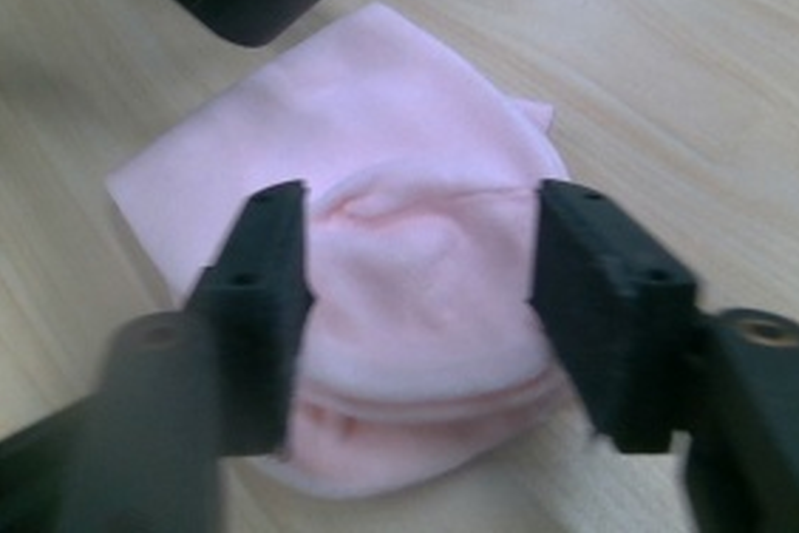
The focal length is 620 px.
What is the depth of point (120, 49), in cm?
18.6
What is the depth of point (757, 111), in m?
0.155
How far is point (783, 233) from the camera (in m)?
0.135
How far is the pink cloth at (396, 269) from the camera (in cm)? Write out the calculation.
Actual size: about 9.7 cm
Opposite edges: (280, 61), (495, 447)
Apparent size = sqrt((495 - 280)^2 + (447 - 61)^2) = 442 px
Distance = focal length * actual size / apparent size = 620 * 9.7 / 442 = 13.6 cm
